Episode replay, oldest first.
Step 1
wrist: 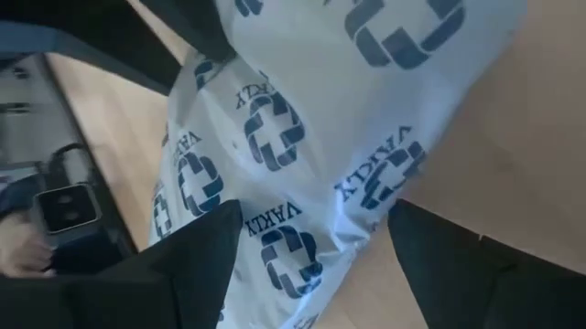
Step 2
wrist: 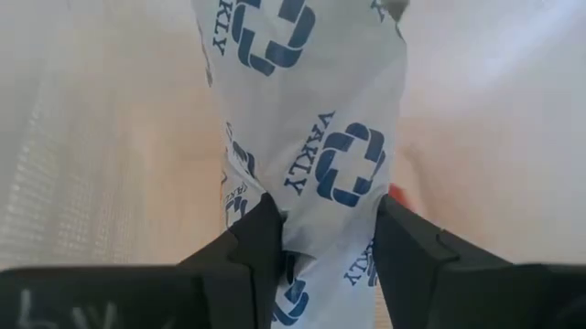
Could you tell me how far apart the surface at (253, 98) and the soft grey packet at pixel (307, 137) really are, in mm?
21 millimetres
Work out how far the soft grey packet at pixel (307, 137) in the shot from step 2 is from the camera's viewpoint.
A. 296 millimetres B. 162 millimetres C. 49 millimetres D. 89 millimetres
D
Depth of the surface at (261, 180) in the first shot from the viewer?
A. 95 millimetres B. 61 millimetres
A
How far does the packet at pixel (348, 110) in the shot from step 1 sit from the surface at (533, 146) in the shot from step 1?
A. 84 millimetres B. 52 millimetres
B
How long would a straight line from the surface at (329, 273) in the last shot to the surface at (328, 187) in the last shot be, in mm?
29 millimetres
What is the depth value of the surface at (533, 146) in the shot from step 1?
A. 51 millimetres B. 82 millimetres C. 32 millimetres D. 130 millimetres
B
